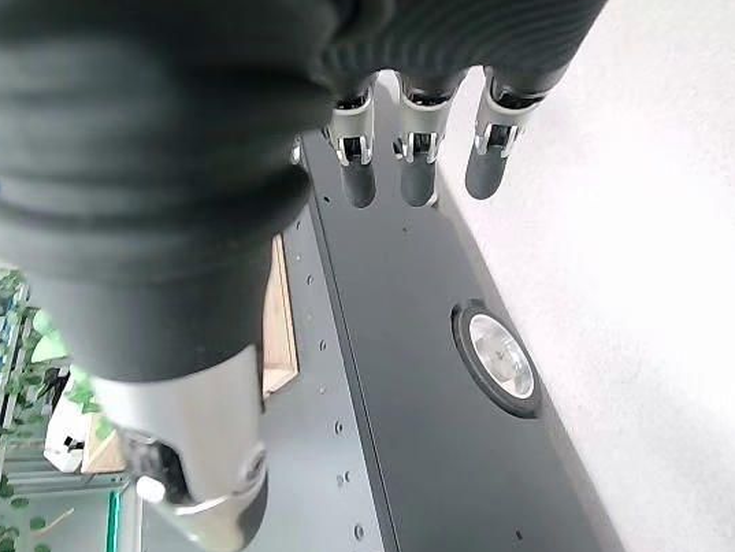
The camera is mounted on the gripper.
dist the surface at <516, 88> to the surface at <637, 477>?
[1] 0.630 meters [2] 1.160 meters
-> [1] 0.630 meters
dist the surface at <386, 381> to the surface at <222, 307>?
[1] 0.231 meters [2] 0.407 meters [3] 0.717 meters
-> [2] 0.407 meters
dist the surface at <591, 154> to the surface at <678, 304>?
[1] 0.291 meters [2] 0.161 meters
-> [1] 0.291 meters
